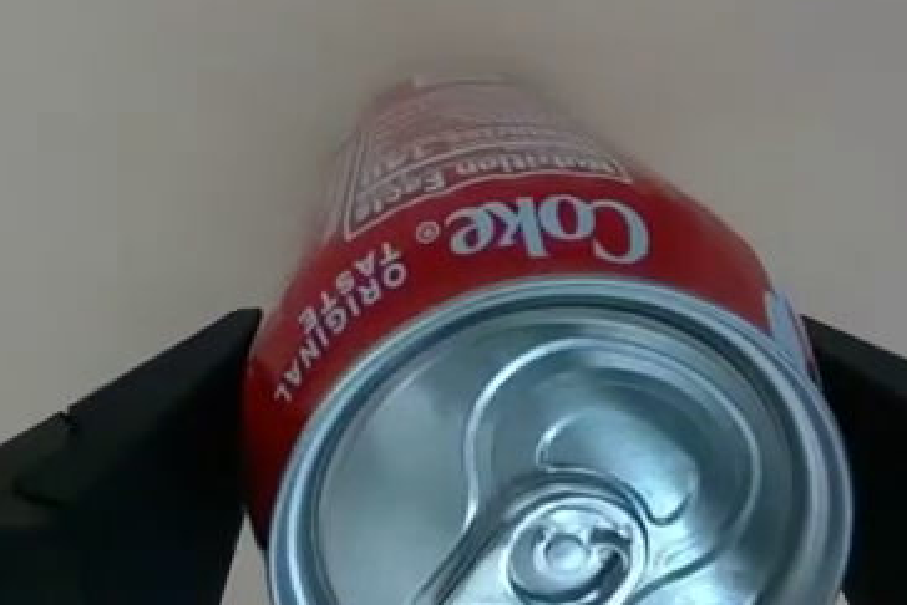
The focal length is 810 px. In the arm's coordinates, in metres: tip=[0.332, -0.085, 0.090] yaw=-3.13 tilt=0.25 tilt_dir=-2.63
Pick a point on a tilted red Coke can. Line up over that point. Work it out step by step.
Tilted red Coke can: at (549, 476)
Where the gripper would land: (518, 350)
Gap right in the picture ≈ -0.008 m (as if seen from straight overhead; perspective puts the point's pixel right of the landing spot)
Gap up in the picture ≈ 0.003 m
Picture right, in the arm's axes = (cos(yaw), sin(yaw)) = (cos(-3.13), sin(-3.13)) = (-1.000, -0.012)
Picture up, in the arm's axes = (-sin(yaw), cos(yaw)) = (0.012, -1.000)
Move = gap right × picture right + gap up × picture up = -0.008 × (-1.000, -0.012) + 0.003 × (0.012, -1.000) = (0.008, -0.003) m
Goal = tip + move = (0.332, -0.085) + (0.008, -0.003) = (0.340, -0.088) m
Distance to move = √(0.008² + (-0.003)²) = 0.009 m
Already lined up (within 0.02 m)? 0.009 < 0.02, so yes
